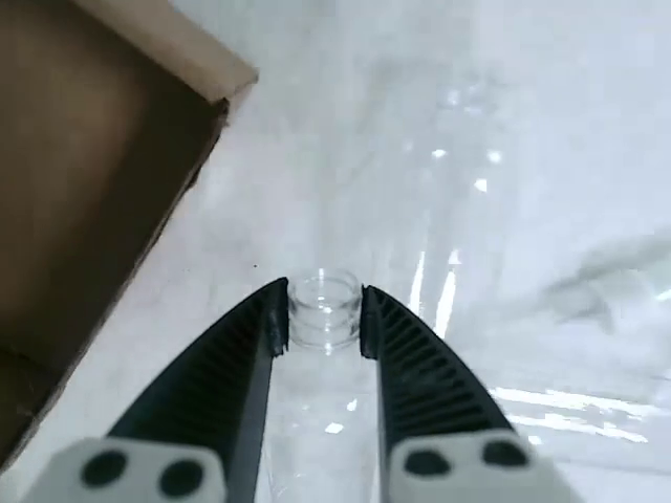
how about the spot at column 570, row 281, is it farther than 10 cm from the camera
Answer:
yes
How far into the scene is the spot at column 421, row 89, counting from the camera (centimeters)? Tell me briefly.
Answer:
Around 15.0 cm.
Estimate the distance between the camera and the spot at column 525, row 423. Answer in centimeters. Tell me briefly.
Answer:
Estimated at 20.2 cm.
